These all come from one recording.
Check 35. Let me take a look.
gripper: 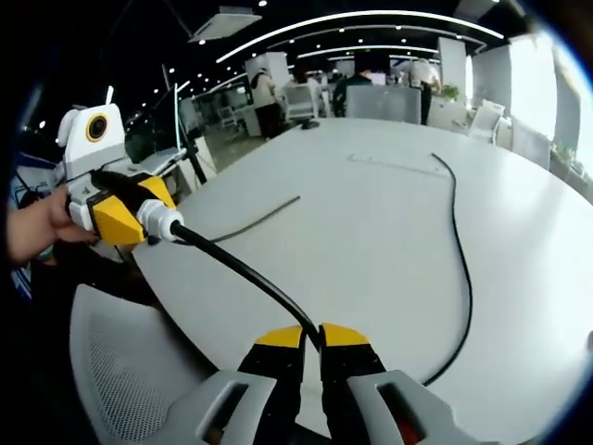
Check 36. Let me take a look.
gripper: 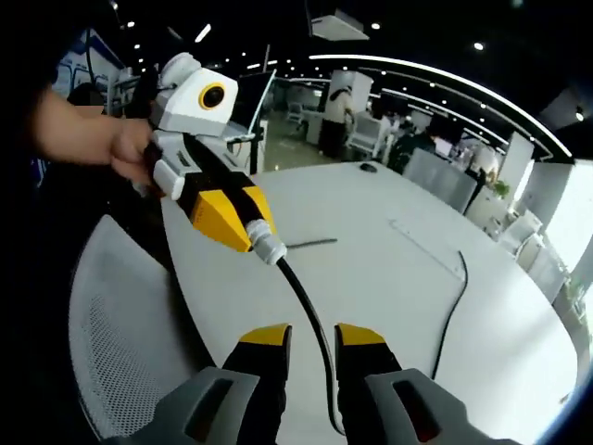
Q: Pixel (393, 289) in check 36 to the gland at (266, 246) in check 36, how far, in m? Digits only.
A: 0.34
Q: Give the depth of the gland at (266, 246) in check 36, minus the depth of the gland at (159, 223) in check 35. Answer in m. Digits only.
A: 0.04
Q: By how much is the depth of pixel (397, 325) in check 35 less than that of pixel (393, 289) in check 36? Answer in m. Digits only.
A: 0.17
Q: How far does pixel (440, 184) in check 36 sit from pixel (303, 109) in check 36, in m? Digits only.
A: 4.13
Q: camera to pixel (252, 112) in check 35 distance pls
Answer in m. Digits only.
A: 3.42
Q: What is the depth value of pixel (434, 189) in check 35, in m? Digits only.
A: 0.38
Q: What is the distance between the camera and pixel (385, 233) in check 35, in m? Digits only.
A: 0.31
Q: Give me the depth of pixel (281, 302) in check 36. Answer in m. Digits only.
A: 0.31
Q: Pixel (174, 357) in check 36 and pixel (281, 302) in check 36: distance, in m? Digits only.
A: 0.20
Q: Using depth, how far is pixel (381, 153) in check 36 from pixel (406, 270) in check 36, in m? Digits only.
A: 2.94
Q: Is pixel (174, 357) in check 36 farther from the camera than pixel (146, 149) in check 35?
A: no
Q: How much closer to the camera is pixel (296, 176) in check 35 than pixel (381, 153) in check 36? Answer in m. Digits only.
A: 2.33
